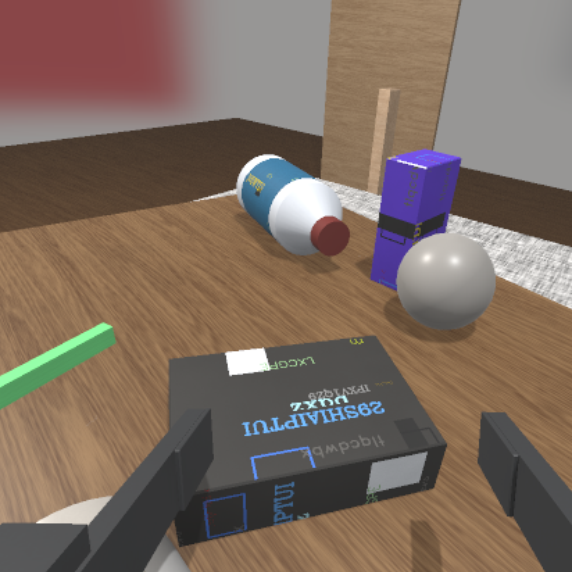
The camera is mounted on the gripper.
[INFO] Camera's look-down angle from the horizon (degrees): 29
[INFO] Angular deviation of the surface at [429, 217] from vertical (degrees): 0
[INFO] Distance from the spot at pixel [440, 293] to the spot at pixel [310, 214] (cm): 13.9
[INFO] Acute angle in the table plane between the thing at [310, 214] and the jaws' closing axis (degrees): 59
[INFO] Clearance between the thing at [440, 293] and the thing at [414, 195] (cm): 1.0
